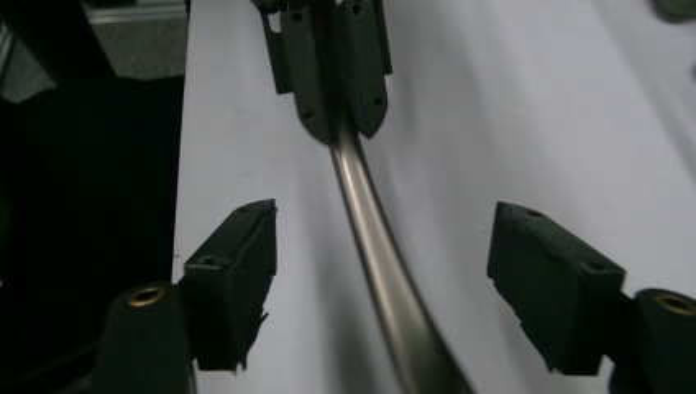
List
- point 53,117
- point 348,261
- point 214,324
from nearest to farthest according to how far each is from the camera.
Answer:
1. point 214,324
2. point 348,261
3. point 53,117

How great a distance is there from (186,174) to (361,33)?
10.1 cm

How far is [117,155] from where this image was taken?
0.751 ft

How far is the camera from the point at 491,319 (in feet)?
0.46

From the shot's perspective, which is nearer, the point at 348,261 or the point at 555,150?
the point at 348,261

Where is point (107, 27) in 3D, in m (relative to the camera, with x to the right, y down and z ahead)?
(-0.559, -0.395, 0.824)

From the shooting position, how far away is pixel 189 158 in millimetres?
164

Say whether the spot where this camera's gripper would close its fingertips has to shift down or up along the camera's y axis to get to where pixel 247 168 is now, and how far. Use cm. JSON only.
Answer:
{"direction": "up", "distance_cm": 2.0}

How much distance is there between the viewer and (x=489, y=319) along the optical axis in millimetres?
139

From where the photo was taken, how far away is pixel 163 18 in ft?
2.72

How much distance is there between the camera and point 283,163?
16.3 centimetres

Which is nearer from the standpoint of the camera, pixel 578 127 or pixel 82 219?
pixel 578 127

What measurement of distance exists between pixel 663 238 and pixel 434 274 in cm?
10.2

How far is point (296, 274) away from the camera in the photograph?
14.4cm

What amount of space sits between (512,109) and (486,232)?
0.07 meters

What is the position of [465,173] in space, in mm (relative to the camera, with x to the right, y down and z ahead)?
(54, -11, 163)

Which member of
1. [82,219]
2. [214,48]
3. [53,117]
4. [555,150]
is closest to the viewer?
[555,150]

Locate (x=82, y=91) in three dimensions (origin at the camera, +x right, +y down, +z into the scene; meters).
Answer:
(-0.183, -0.073, 0.244)

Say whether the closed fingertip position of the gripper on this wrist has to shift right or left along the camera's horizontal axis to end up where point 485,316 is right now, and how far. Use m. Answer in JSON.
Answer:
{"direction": "right", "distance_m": 0.045}

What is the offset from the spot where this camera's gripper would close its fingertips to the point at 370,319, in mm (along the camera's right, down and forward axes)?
(0, 40, 24)

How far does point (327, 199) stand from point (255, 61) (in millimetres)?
87

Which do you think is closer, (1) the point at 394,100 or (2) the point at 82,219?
(1) the point at 394,100

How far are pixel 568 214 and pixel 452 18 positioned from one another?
0.403 ft

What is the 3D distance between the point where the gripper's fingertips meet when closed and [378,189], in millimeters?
48

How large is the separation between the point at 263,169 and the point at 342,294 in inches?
2.59

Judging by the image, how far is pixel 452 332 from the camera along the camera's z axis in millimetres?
137

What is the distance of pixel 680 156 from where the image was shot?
168 millimetres
